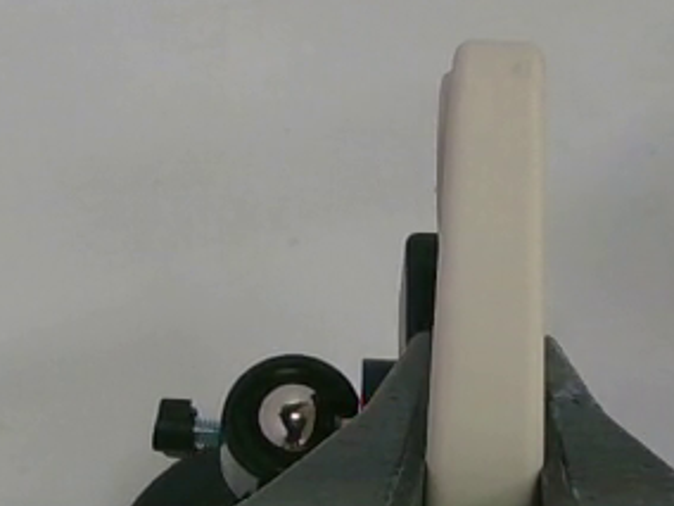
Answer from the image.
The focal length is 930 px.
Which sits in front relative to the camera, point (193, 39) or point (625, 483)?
Point (625, 483)
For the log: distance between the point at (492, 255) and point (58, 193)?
~0.335 m
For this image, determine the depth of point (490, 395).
~0.095 m
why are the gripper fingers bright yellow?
They aren't yellow; the gripper fingers are dark grey.
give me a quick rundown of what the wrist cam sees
A long cream-coloured object with rounded corners stands upright between two dark grey gripper fingers. To its left are some black parts, including a round black piece with a shiny metal centre and a small knob. The background is a plain, light grey surface.
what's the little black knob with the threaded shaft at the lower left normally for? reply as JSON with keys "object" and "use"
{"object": "black knob with threaded shaft", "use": "tightening or loosening a clamp or joint by hand"}
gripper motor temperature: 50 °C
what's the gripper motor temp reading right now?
The gripper motor temperature reads 50 °C.
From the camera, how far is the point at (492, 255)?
~0.103 m
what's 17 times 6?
17 times 6 is 102.
